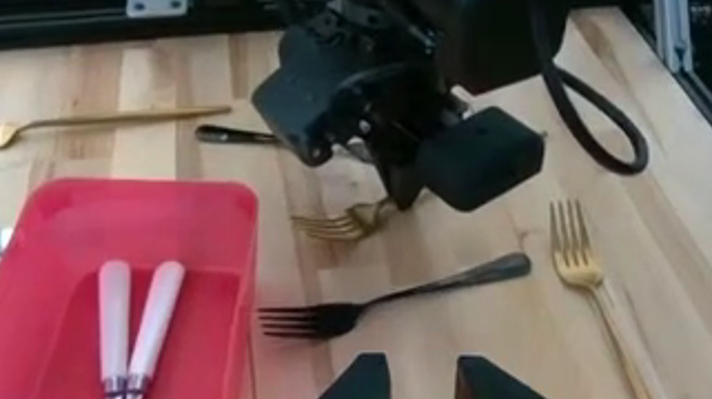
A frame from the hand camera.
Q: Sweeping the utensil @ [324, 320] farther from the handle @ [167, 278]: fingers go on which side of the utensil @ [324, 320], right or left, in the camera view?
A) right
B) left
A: B)
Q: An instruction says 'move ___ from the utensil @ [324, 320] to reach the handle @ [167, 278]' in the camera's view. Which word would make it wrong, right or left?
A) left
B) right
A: B)
